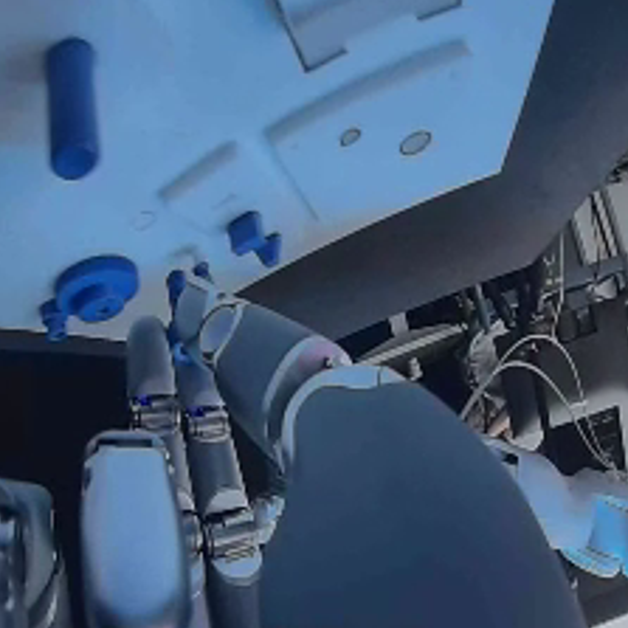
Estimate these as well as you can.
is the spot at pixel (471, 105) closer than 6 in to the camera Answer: No
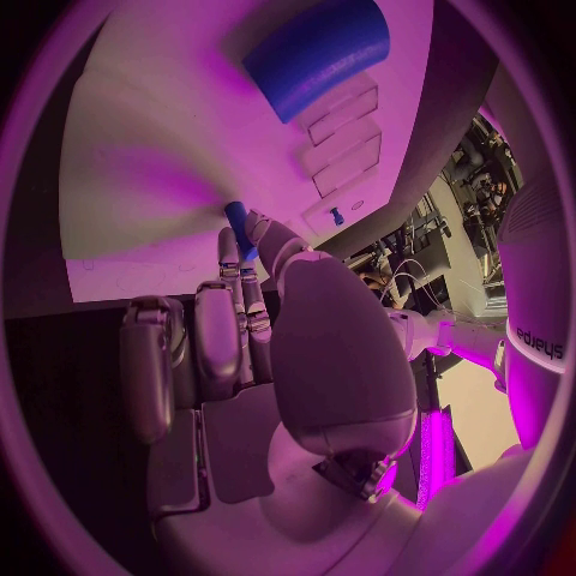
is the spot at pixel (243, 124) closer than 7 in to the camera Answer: Yes
